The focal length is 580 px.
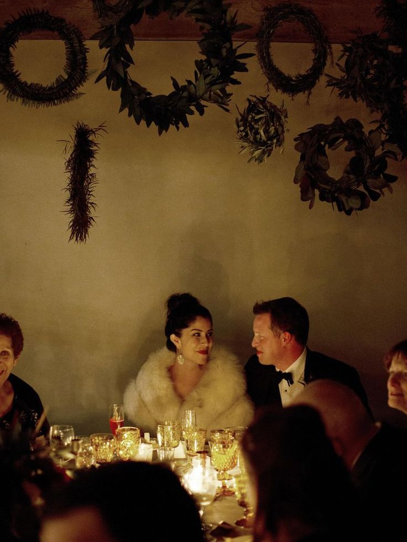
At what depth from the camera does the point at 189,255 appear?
3.86 m

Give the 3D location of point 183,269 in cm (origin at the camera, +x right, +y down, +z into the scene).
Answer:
(-13, -1, 387)

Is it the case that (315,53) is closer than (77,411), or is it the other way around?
(315,53)

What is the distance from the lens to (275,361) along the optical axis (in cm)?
323

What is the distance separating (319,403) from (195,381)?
1828 millimetres

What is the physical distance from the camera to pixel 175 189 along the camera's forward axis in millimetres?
3840

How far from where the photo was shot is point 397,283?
383 cm

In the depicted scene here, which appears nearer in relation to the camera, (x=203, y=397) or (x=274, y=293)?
(x=203, y=397)

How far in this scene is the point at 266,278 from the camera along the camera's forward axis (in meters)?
3.85

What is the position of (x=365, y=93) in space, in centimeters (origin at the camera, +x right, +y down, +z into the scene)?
(80, -89, 290)

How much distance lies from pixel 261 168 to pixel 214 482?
228 centimetres

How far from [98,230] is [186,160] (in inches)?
29.0

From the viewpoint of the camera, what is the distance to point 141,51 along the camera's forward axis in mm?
3814

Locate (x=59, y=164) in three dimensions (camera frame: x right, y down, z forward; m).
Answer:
(-0.95, -0.70, 3.85)

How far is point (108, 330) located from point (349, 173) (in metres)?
1.92

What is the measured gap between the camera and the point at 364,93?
2.91 metres

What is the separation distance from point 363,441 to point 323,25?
2928mm

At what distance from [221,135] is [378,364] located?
1827 millimetres

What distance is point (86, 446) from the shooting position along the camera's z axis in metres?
2.29

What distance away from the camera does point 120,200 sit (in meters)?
3.84

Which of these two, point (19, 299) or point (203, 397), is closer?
point (203, 397)
